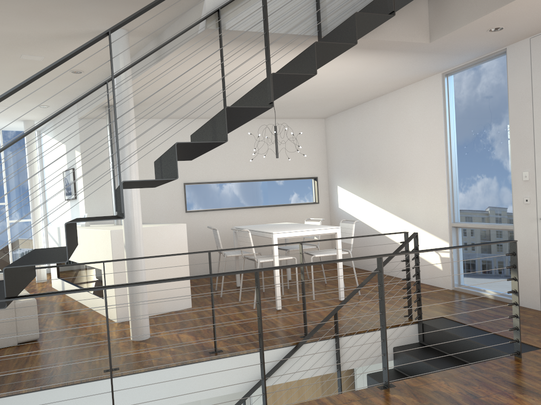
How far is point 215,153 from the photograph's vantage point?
655 cm

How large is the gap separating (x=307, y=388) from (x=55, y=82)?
159 inches

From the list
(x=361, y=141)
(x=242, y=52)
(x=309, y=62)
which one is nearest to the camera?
(x=309, y=62)

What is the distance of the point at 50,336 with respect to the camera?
3.93 m

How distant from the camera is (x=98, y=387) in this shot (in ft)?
9.55

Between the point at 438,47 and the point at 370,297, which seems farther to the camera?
the point at 370,297

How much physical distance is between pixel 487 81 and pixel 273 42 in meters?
2.07

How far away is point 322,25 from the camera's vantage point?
11.1 feet

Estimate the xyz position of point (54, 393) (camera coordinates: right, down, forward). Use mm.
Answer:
(-1306, 1079, 2826)

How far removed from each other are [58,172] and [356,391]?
5.99 m

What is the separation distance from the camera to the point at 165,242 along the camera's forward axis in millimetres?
4520

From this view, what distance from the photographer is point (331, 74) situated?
4.49 metres

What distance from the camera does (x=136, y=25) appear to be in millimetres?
3519

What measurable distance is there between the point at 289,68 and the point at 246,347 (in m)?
1.91

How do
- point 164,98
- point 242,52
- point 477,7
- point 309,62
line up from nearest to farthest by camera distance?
point 309,62 < point 477,7 < point 242,52 < point 164,98

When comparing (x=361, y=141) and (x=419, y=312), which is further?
(x=361, y=141)

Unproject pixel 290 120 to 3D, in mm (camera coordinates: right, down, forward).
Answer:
(301, -1397, 6932)

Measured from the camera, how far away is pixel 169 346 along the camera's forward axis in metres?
3.44

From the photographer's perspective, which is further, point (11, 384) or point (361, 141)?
point (361, 141)

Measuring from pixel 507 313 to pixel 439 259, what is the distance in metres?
1.17

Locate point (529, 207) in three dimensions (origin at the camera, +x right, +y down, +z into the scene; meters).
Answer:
(2.12, -0.06, 3.83)

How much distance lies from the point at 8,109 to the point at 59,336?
3.62m

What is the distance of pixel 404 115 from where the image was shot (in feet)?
17.3
